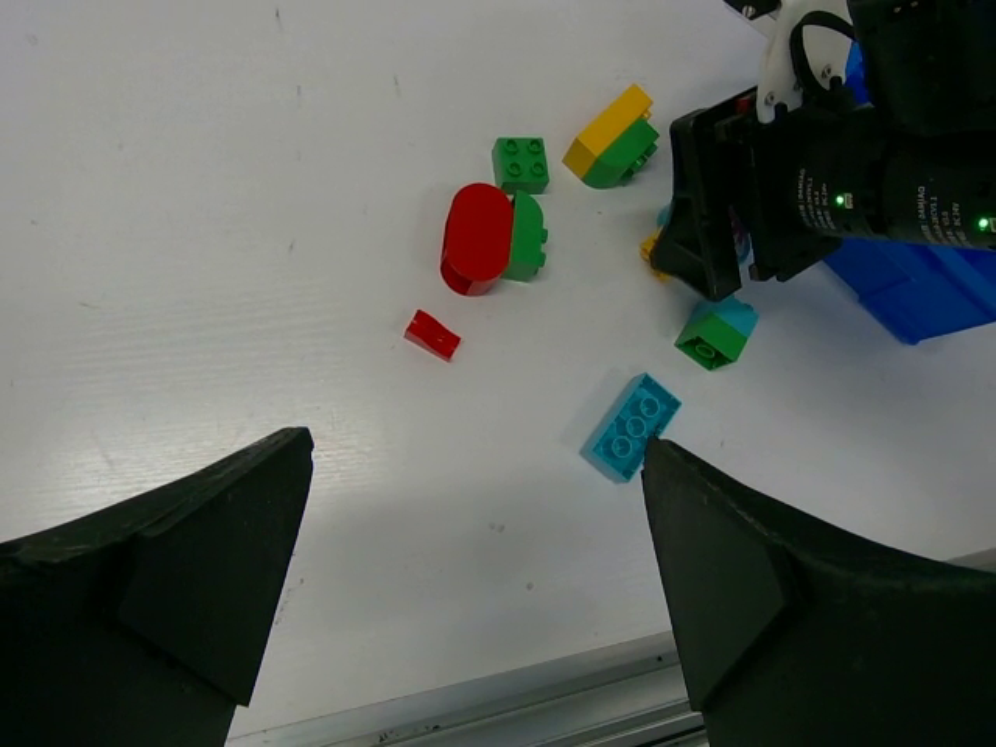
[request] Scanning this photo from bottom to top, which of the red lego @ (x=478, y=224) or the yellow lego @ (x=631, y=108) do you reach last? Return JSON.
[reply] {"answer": "the yellow lego"}
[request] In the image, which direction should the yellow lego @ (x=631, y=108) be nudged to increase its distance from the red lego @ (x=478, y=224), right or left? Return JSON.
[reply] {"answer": "right"}
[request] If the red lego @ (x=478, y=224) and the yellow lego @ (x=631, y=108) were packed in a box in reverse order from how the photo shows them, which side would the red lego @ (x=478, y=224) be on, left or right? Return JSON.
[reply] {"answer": "right"}
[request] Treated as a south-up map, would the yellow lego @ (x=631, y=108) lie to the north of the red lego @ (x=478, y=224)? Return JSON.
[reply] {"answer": "no"}
